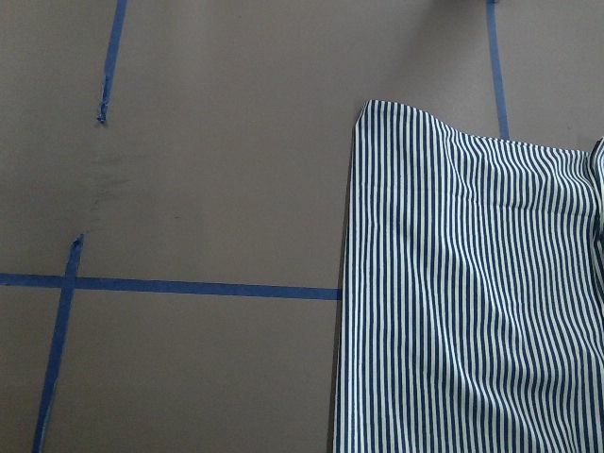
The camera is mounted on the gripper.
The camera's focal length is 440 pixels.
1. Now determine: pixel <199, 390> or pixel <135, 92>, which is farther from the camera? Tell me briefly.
Pixel <135, 92>, it's more distant.
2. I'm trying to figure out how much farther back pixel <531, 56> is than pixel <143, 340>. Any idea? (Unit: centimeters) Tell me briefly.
Pixel <531, 56> is 12.4 centimeters farther back.
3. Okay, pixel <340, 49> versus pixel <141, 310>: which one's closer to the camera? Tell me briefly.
It looks like pixel <141, 310> is nearer.
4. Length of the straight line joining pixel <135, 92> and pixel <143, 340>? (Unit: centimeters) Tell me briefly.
23.2 centimeters
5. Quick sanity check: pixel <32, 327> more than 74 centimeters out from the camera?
No.
